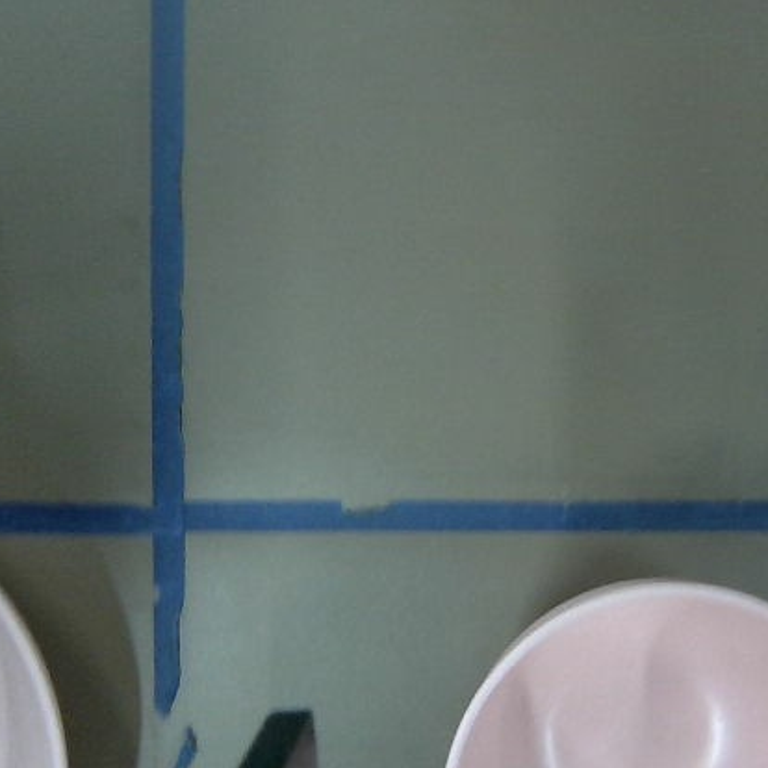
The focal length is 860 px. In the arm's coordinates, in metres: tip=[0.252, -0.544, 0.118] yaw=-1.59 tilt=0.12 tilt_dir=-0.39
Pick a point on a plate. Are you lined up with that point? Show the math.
Plate: at (659, 718)
Going straight down, the gripper lands at: (542, 626)
Error right in the image: about 0.040 m
Error up in the image: about -0.039 m
Image right, in the arm's axes = (cos(yaw), sin(yaw)) = (cos(-1.59), sin(-1.59)) = (-0.019, -1.000)
Image up, in the arm's axes = (-sin(yaw), cos(yaw)) = (1.000, -0.019)
Move = error right * image right + error up * image up = 0.040 * (-0.019, -1.000) + (-0.039) * (1.000, -0.019) = (-0.040, -0.039) m
New position = tip + move = (0.252, -0.544) + (-0.040, -0.039) = (0.212, -0.583) m
Length of the move = sqrt((-0.040)^2 + (-0.039)^2) = 0.056 m
Lined up (within 0.02 m)? 0.056 >= 0.02, so no
